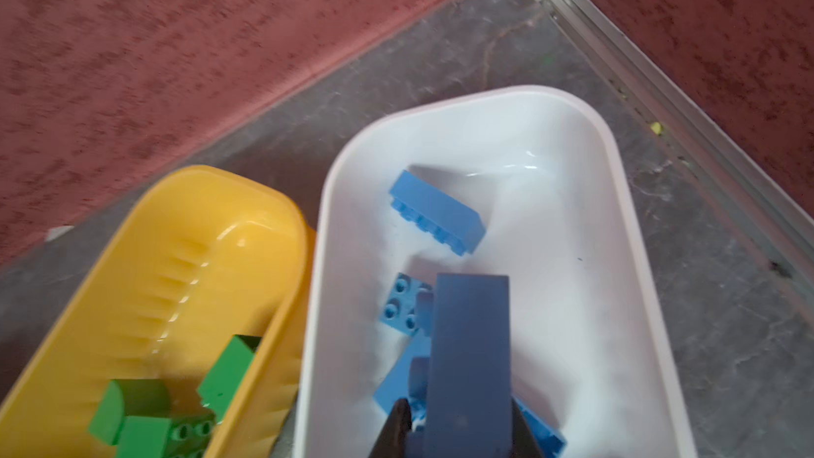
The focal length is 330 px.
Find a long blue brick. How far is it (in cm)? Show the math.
Position in the image: (468, 436)
Opposite edges: (427, 403), (511, 403)
Size in pixels = 511 - 427 = 84 px
Physical size ~ 1.9 cm
Depth = focal length * physical size / size in pixels = 330 * 1.9 / 84 = 7.5 cm
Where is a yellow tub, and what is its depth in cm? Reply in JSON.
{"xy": [198, 275], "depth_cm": 28.2}
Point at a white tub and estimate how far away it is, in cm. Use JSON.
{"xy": [517, 149], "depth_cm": 22.5}
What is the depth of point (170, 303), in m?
0.27
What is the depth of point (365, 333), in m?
0.21
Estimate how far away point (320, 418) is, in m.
0.16
